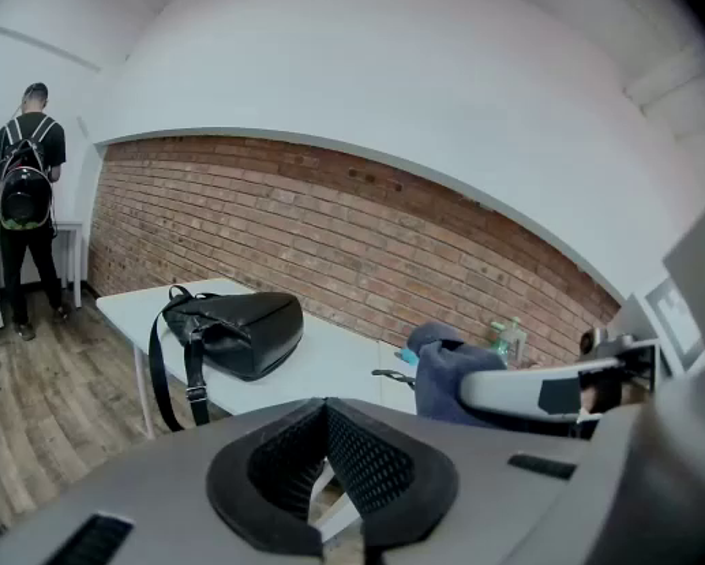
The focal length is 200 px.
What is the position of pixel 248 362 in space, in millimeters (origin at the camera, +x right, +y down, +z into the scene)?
(-191, 149, 335)

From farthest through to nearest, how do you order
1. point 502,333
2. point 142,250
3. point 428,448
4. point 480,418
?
point 142,250 > point 502,333 > point 480,418 > point 428,448

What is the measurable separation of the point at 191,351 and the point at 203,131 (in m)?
1.109

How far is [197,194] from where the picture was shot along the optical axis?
0.887m

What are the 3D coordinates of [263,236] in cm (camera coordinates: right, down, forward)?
(-39.8, -21.5, 87.7)

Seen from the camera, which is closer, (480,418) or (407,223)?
(480,418)

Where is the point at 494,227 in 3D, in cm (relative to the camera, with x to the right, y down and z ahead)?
(59.7, -23.6, 79.3)

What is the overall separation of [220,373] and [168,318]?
0.181m

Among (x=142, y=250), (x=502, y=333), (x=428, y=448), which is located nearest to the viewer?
(x=428, y=448)

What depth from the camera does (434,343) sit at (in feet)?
0.547

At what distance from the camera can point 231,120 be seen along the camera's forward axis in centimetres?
69.4

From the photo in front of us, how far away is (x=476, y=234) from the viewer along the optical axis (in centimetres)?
80.4

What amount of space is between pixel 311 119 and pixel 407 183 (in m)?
0.447

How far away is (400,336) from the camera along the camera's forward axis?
0.866 m

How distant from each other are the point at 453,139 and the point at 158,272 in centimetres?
164.0

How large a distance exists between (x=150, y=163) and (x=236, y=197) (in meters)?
0.868

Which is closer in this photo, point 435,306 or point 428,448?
point 428,448

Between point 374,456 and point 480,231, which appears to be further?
point 480,231

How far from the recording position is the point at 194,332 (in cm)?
31.1

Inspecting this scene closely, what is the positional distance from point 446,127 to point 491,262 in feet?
1.800

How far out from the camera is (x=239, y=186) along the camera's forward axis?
86.6 cm

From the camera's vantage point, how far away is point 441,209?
0.807 m

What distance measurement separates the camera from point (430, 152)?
0.655 metres
